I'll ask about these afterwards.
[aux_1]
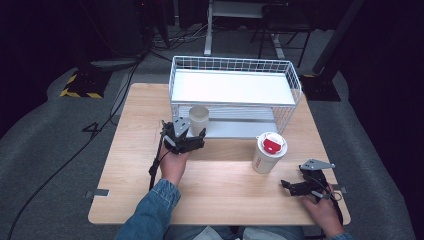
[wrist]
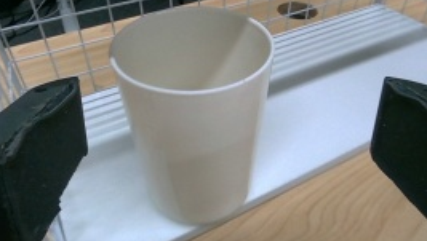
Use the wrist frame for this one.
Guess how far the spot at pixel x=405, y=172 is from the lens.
approximately 85 millimetres

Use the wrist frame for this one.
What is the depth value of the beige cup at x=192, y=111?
approximately 140 millimetres

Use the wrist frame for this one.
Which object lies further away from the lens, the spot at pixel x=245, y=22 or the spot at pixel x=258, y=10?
the spot at pixel x=258, y=10

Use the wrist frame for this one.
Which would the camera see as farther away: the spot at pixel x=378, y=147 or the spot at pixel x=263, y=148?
the spot at pixel x=263, y=148

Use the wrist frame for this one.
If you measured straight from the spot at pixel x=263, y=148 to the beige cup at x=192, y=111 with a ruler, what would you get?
approximately 121 millimetres

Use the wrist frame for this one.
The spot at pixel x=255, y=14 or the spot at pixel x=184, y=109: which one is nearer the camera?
the spot at pixel x=184, y=109

